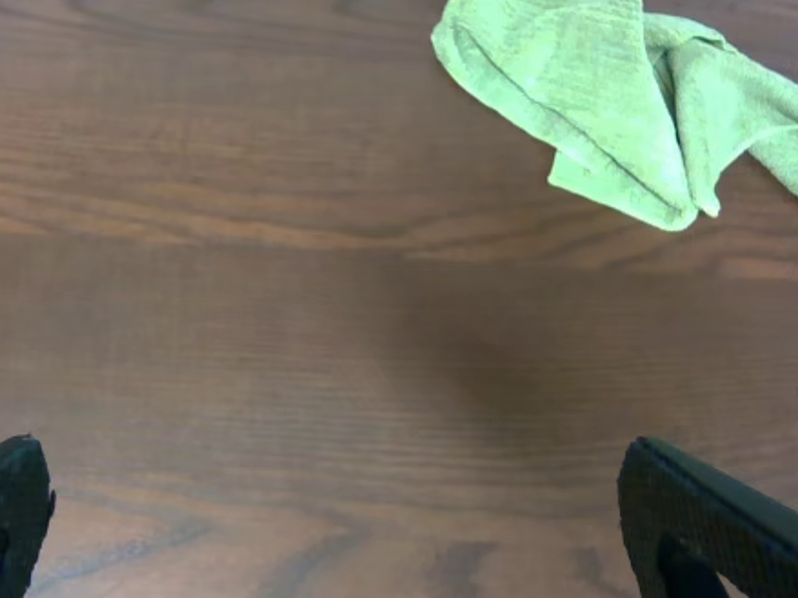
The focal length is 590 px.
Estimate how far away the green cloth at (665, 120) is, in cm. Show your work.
Actual size ≈ 16.0 cm
Edges: (610, 206), (721, 35)
Apparent size = √((721 - 610)² + (206 - 35)²) = 204 px
Depth = focal length × actual size / apparent size = 590 × 16.0 / 204 = 46.3 cm
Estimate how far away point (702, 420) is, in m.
0.36
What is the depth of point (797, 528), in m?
0.06
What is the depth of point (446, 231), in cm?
42.4
